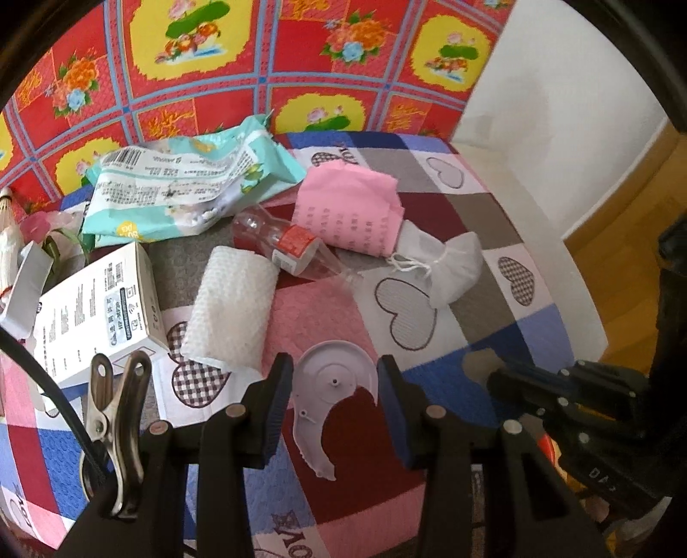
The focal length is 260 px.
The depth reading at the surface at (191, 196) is 160 mm.
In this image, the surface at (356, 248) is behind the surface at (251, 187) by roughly 31 mm.
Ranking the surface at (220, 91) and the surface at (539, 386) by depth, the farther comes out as the surface at (220, 91).
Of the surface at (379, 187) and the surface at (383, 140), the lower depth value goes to the surface at (379, 187).
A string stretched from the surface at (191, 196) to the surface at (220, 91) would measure 129 mm.
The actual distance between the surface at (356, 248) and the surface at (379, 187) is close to 47 mm.
